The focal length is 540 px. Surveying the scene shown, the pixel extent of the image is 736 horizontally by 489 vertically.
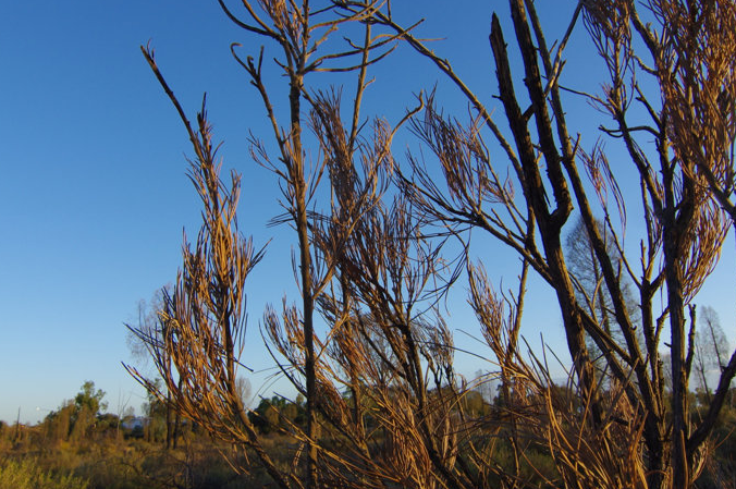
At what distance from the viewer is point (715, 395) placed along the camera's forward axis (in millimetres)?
1010

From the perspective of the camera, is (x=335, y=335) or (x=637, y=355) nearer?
(x=637, y=355)

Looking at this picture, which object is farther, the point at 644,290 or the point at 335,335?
the point at 335,335

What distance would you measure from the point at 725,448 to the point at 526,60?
9.91 m

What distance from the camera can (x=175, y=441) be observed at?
55.6ft

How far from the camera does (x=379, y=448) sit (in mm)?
1406

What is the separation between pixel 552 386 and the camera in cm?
108

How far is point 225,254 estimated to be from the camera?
153 centimetres

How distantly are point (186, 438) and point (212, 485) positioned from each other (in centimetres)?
665

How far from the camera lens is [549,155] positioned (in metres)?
1.17

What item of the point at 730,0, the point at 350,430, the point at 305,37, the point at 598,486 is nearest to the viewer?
the point at 598,486

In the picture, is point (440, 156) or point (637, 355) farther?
point (440, 156)

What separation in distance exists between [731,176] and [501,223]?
0.49m

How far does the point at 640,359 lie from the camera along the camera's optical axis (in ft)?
3.62

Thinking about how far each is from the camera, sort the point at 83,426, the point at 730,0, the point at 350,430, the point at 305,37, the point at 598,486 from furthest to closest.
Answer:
the point at 83,426, the point at 305,37, the point at 350,430, the point at 730,0, the point at 598,486

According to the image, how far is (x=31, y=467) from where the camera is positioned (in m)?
7.00

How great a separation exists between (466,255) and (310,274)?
0.50 metres

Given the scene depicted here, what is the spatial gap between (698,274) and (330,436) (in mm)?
987

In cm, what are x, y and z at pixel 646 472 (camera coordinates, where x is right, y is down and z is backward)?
(55, 46, -113)

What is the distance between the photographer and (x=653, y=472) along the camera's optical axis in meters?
1.05

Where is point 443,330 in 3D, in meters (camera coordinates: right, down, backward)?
(0.24, 0.28, -1.81)

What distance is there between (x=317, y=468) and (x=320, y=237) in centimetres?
66

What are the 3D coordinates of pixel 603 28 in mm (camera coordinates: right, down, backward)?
(556, -514, -1315)
